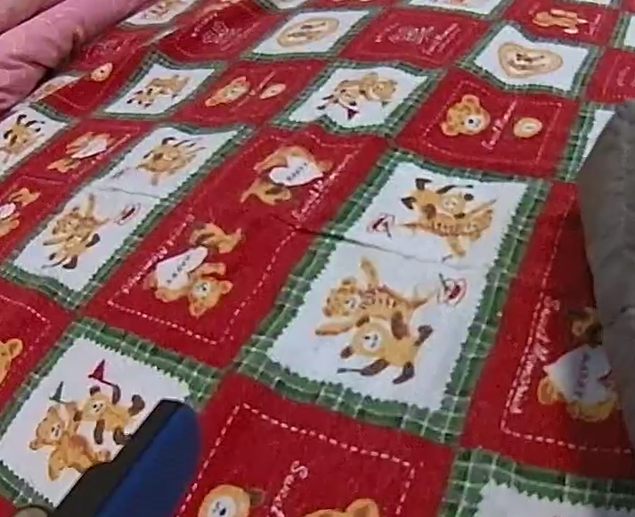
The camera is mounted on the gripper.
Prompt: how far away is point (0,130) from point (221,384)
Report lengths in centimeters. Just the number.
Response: 37.7

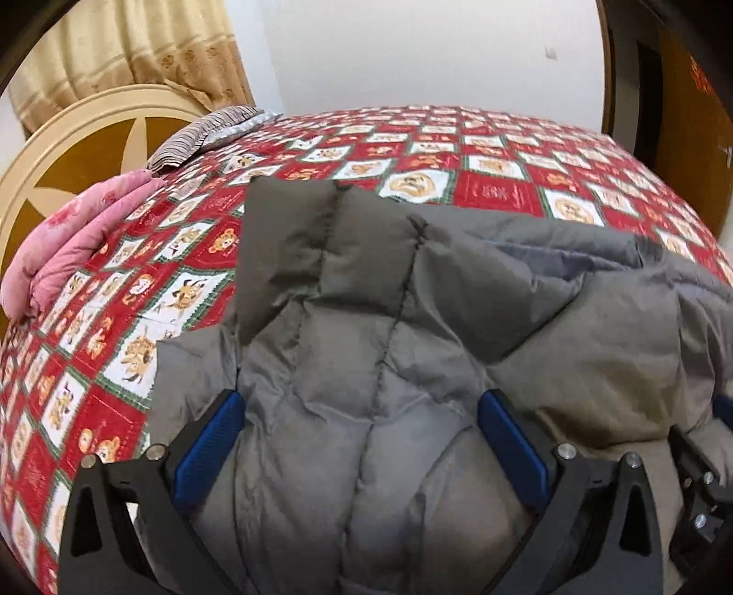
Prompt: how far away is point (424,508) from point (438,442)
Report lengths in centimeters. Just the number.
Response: 2.3

